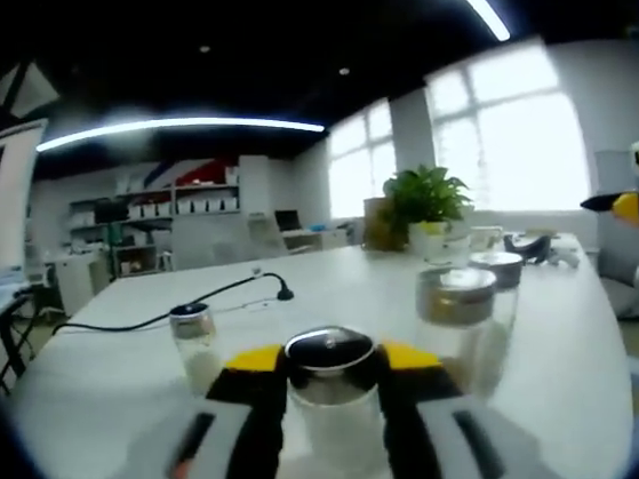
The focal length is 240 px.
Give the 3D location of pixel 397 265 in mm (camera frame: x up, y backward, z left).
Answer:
(-87, -754, -255)

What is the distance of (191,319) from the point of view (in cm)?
18.4

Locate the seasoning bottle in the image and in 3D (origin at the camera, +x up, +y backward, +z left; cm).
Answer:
[330,399], at (-7.6, -9.5, -0.4)

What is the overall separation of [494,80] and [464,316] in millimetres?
2800

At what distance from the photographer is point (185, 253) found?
4.055ft

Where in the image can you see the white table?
(556, 346)

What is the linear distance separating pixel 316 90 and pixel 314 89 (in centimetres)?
4.6

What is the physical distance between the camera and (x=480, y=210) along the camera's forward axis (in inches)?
79.45

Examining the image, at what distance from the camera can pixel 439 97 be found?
2.208 metres

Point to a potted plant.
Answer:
[425,202]

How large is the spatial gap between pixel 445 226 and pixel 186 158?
510.3 centimetres

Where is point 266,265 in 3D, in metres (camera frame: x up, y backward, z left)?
(-0.105, -0.940, 0.212)

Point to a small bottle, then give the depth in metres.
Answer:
(194, 337), 0.184 metres

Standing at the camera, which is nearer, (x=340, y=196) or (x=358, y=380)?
(x=358, y=380)

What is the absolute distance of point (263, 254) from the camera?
82.05 inches

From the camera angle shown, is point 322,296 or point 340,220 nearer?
point 322,296

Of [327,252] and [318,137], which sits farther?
[318,137]

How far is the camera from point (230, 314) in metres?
0.415

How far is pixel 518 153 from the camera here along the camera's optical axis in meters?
1.560

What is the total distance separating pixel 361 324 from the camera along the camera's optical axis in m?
0.350

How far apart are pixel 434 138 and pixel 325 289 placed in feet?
8.644
